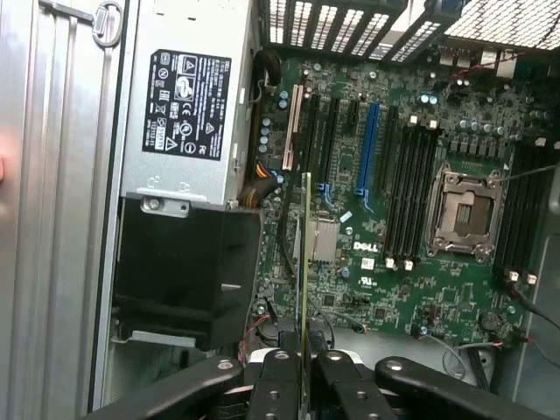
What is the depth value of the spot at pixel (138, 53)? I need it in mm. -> About 213 mm
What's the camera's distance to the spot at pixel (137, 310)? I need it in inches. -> About 9.1 in
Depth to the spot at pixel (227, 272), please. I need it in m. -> About 0.236 m
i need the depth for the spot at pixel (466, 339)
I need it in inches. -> About 15.2 in
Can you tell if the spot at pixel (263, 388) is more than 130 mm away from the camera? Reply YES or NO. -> NO
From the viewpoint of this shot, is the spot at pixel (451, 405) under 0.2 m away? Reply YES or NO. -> YES
